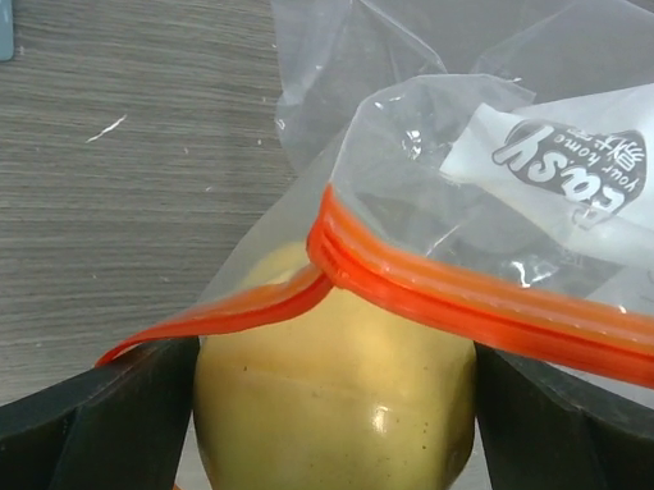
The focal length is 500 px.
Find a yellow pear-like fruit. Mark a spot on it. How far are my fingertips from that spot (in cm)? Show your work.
Where the fingertips would meet: at (333, 338), depth ≈ 14.9 cm
Yellow pear-like fruit: at (335, 410), depth ≈ 10.9 cm
Forward = object depth − fingertip depth = 10.9 − 14.9 = -4.0 cm
Right of the fingertips ≈ 0.1 cm
Down from the fingertips ≈ 1.1 cm
Straight-line distance = √(forward² + right² + down²) = √((-4.0)² + 0.1² + 1.1²) = 4.1 cm
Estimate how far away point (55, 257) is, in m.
0.26
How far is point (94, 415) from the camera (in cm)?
8.6
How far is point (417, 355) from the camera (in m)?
0.12
